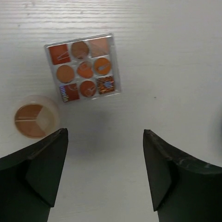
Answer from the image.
Q: The spot at pixel (123,89) and the spot at pixel (161,213): which of them is farther from the lens?
A: The spot at pixel (123,89)
Q: Please report the distance between the lens and the spot at pixel (154,89).
A: 0.23 meters
Q: From where this photo was taken, how far away is the spot at pixel (121,203)?
A: 0.29 meters
Q: How far do you reckon the spot at pixel (45,40) is from the palette located at (82,69)?
A: 0.05 meters
Q: So which is further, the spot at pixel (195,120) or the spot at pixel (45,40)?
A: The spot at pixel (195,120)
Q: Find the depth of the palette located at (82,69).
A: 0.20 meters
